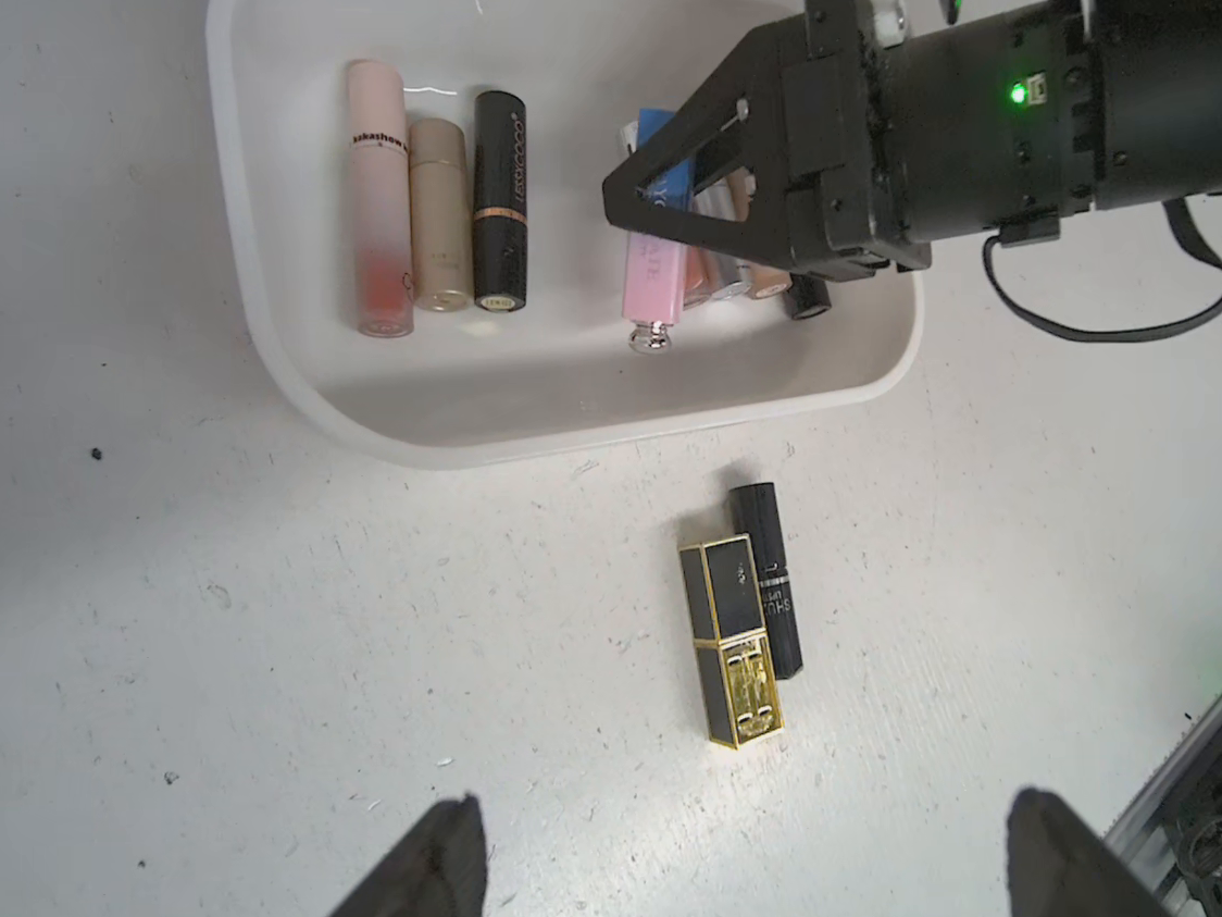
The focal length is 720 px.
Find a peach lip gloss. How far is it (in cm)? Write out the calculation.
Pixel: (369, 81)
Endpoints: (375, 60), (384, 338)
Apparent size = sqrt((384 - 375)^2 + (338 - 60)^2) = 278 px
Physical size ≈ 10.2 cm
Depth = focal length * physical size / apparent size = 720 * 10.2 / 278 = 26.4 cm
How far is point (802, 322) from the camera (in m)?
0.36
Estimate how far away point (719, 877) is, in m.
0.29
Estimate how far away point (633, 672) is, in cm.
29.4
